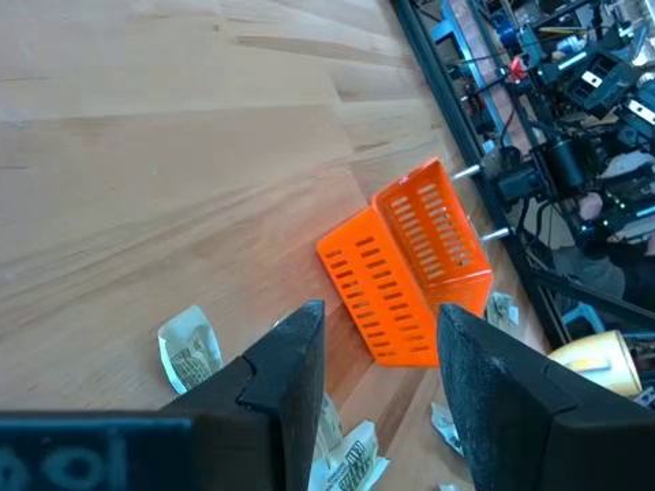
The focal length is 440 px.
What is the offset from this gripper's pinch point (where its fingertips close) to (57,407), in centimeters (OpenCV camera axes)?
(-9.9, 3.0, 3.1)

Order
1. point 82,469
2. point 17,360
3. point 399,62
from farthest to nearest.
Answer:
point 399,62, point 17,360, point 82,469

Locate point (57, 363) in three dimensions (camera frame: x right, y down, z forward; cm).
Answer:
(-8.6, 3.8, 14.4)

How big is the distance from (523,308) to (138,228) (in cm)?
59.6

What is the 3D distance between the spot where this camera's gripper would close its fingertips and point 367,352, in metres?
0.183

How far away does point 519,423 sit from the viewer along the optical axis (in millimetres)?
64

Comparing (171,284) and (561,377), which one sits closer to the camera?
(561,377)

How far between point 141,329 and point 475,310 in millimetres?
228

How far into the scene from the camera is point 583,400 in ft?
0.197

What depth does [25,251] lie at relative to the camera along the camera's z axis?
5.87 inches

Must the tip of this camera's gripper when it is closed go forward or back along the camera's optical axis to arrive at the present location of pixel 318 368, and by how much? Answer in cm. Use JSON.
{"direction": "back", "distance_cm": 1.8}

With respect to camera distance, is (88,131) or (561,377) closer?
(561,377)

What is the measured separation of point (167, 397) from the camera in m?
0.169

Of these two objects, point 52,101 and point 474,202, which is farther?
point 474,202

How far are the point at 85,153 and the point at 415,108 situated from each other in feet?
1.538

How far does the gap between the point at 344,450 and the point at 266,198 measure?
146 mm

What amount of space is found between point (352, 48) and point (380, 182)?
164 millimetres

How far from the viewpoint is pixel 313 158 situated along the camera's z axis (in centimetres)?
31.9

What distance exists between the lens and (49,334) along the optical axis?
0.146m

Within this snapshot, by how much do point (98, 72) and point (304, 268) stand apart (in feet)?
0.465

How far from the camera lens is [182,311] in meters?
0.188

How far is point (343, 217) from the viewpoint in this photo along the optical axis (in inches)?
12.72

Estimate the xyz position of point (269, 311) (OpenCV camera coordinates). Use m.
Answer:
(-0.030, 0.034, 0.229)

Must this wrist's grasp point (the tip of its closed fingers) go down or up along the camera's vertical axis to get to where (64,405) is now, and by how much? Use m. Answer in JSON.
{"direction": "down", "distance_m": 0.030}

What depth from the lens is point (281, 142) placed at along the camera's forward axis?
0.293m

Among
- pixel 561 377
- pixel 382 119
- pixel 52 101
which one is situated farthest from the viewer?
pixel 382 119

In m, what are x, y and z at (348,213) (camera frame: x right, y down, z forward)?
(0.016, -0.024, 0.331)
